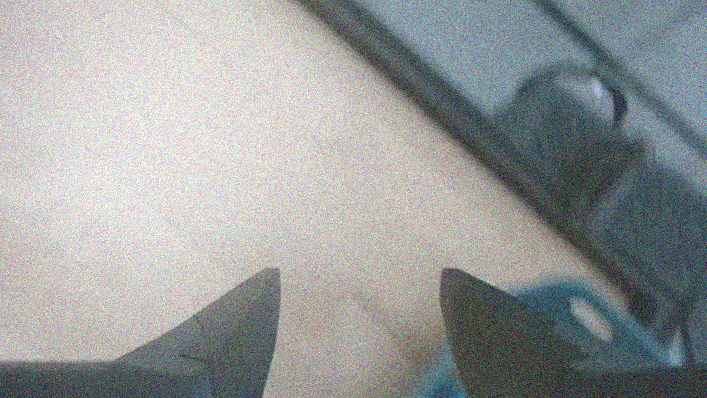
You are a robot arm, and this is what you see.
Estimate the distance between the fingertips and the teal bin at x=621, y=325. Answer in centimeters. 16.7 cm.
